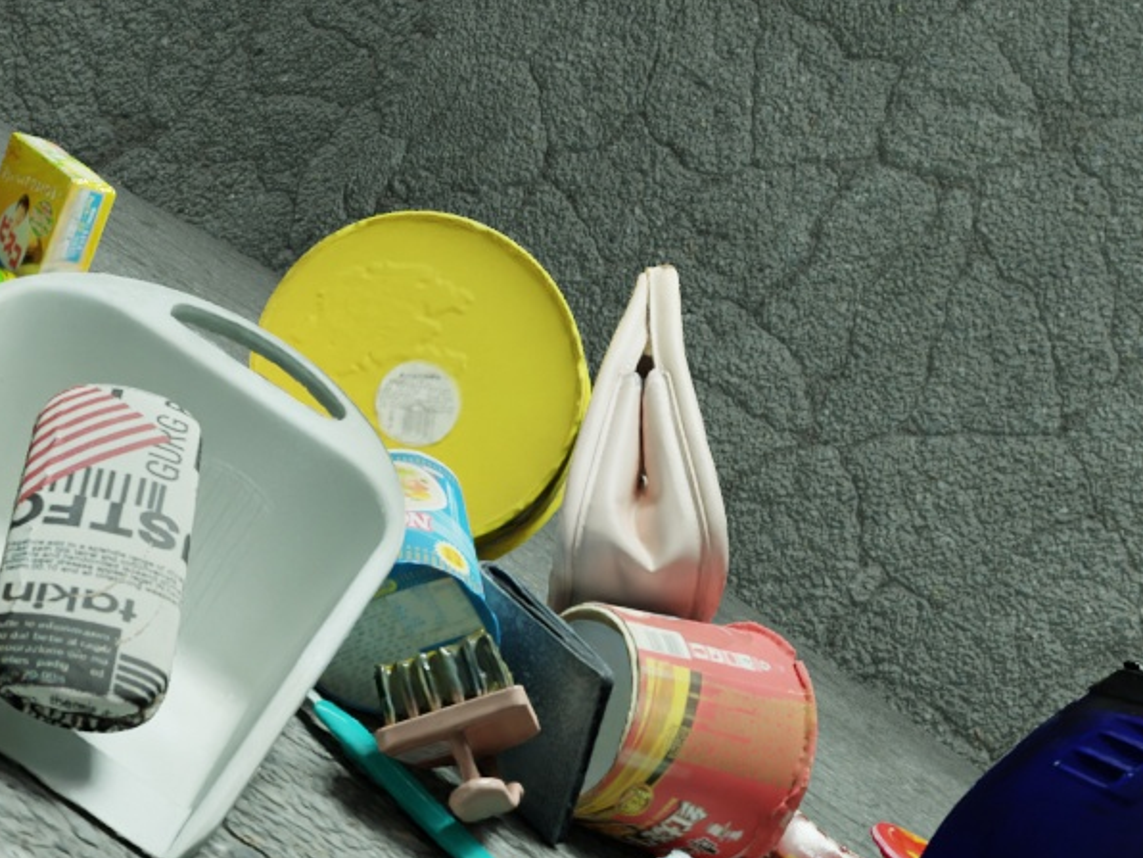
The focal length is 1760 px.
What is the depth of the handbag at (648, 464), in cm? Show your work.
Edges: (673, 266), (626, 605)
Actual size across the line of sight ≈ 19.9 cm
Apparent size = √((673 - 626)² + (605 - 266)²) = 342 px
Distance from the camera = focal length · actual size / apparent size = 1760 · 19.9 / 342 = 102.4 cm
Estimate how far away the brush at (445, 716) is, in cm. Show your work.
Edges: (475, 631), (475, 823)
Actual size across the line of sight ≈ 8.4 cm
Apparent size = 823 - 631 = 192 px
Distance from the camera = focal length · actual size / apparent size = 1760 · 8.4 / 192 = 77.0 cm
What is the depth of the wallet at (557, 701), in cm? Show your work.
Edges: (522, 585), (543, 840)
Actual size across the line of sight ≈ 12.7 cm
Apparent size = √((543 - 522)² + (840 - 585)²) = 256 px
Distance from the camera = focal length · actual size / apparent size = 1760 · 12.7 / 256 = 87.3 cm
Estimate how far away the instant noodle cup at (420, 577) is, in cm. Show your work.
Edges: (444, 463), (364, 716)
Actual size across the line of sight ≈ 13.1 cm
Apparent size = √((444 - 364)² + (716 - 463)²) = 265 px
Distance from the camera = focal length · actual size / apparent size = 1760 · 13.1 / 265 = 87.0 cm
